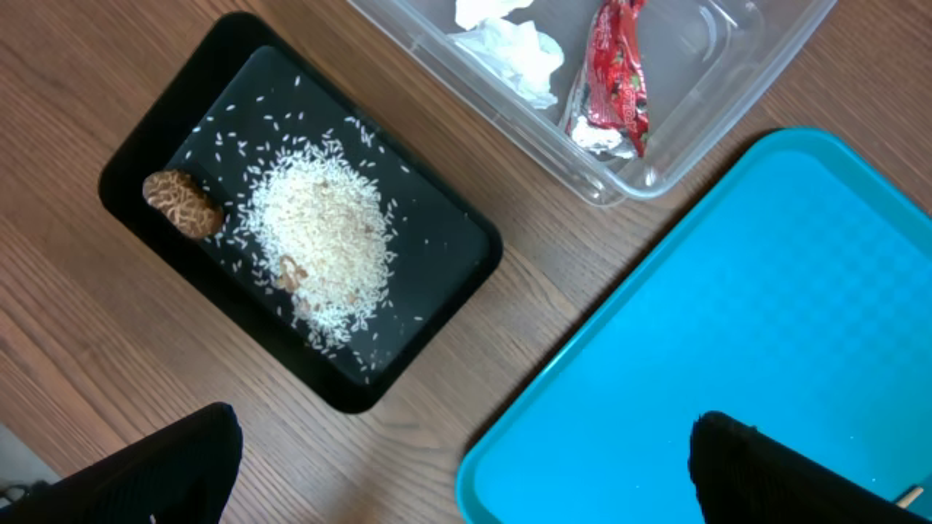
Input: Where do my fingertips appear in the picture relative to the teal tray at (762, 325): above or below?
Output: The fingertips appear below the teal tray at (762, 325) in the picture.
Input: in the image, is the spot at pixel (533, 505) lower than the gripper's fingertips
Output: Yes.
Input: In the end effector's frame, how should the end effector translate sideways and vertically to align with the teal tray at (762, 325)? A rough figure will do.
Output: Move 24 centimetres to the right and 14 centimetres down.
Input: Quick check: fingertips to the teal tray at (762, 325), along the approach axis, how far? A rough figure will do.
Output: 25 centimetres or so.
